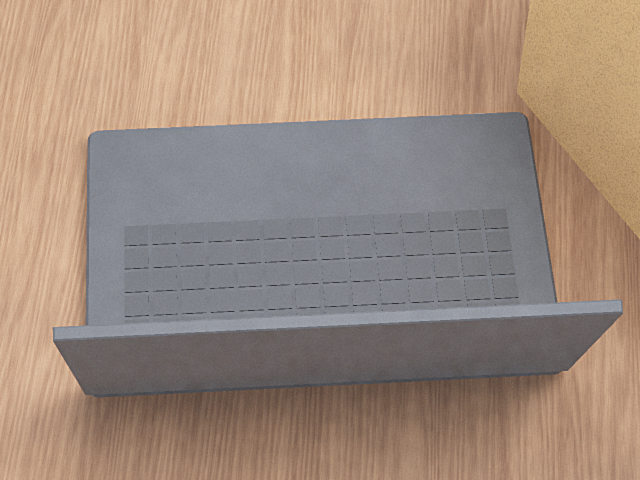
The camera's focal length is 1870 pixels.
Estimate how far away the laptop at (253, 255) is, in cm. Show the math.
Physical size ≈ 31.4 cm
Edges: (86, 264), (547, 242)
Apparent size = √((547 - 86)² + (264 - 242)²) = 462 px
Distance from the camera = focal length · physical size / apparent size = 1870 · 31.4 / 462 = 127.1 cm
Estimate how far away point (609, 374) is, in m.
1.23
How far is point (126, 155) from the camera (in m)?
1.32
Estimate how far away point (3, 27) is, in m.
1.40
